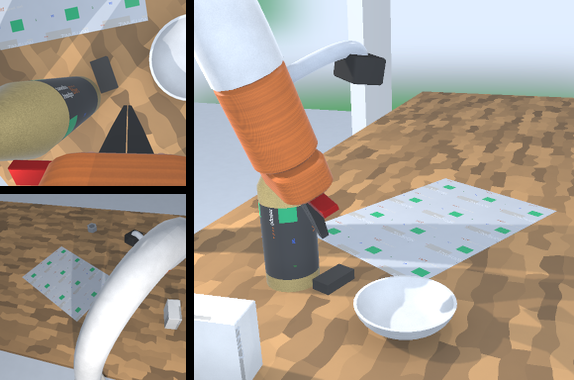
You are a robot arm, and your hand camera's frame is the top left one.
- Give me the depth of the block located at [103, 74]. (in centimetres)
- about 21.8 cm
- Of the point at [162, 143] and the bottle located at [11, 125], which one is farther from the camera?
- the point at [162, 143]
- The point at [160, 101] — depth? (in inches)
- about 8.3 in
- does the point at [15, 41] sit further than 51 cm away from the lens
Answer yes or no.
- no
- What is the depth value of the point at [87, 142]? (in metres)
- about 0.251 m
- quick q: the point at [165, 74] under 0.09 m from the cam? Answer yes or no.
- no
